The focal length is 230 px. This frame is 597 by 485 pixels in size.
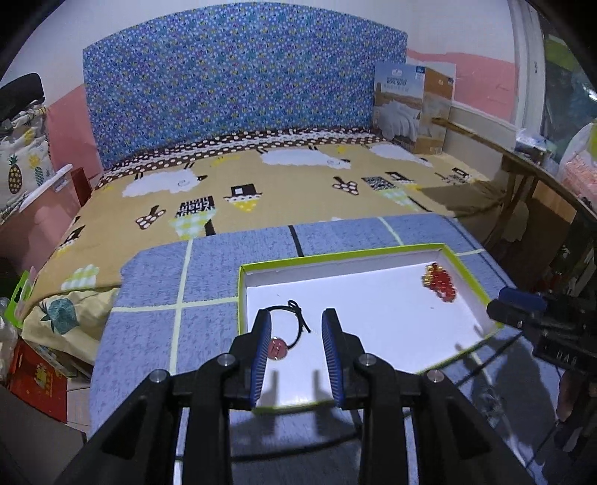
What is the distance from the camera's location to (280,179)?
673mm

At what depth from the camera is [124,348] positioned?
18.5 cm

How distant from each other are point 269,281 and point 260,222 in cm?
25.2

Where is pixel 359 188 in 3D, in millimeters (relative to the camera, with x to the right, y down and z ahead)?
(187, -199, 633)

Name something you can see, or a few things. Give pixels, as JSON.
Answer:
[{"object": "black cord bracelet", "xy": [289, 325]}]

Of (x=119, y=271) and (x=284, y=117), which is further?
(x=284, y=117)

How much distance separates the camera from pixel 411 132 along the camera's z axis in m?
0.986

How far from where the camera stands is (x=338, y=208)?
21.25 inches

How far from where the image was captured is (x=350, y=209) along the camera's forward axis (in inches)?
21.09

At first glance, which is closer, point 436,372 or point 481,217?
point 436,372

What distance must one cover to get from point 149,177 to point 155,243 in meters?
0.513

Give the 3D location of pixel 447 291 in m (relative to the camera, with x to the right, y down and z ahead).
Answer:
(0.190, 0.044, 0.240)

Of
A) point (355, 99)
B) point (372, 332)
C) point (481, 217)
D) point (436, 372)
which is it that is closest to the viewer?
point (436, 372)

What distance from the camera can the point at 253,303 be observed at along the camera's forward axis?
24.4 centimetres

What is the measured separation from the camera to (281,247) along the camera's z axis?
31.3 cm

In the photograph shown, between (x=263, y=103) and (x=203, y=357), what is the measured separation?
1250mm

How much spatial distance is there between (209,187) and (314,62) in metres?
0.986

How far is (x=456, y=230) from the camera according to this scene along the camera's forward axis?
1.176 feet
